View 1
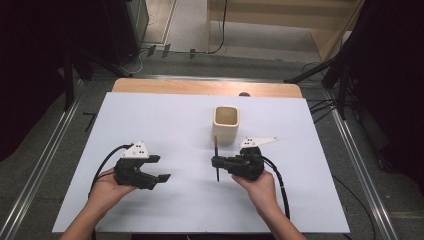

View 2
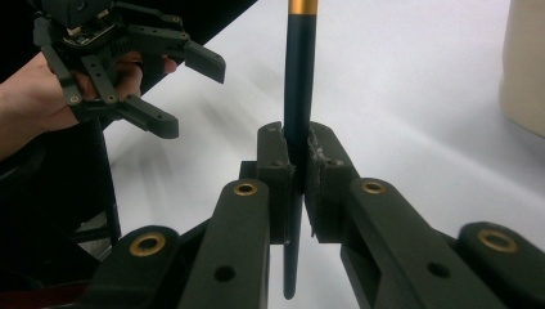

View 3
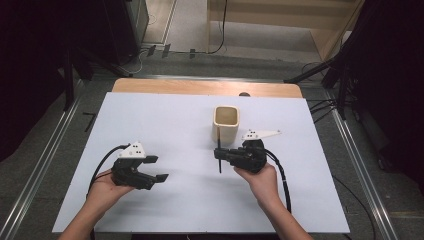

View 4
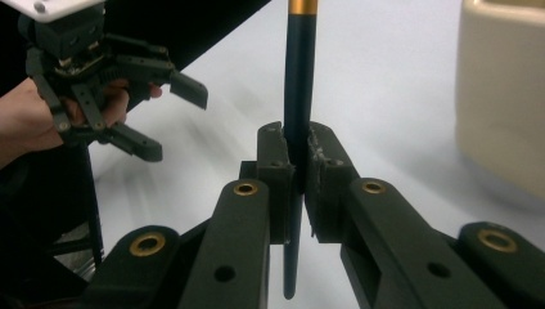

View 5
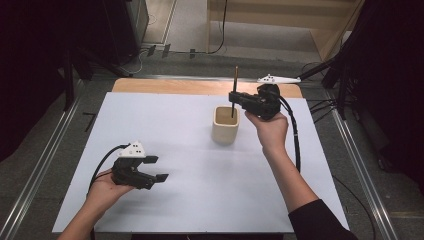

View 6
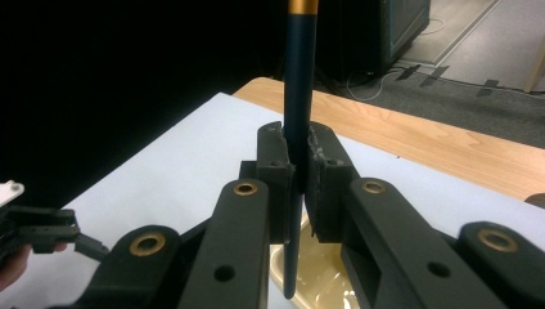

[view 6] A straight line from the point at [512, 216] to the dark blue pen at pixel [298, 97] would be 28.9 cm long.
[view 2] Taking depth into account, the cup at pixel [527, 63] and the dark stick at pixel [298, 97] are 11.9 cm apart.
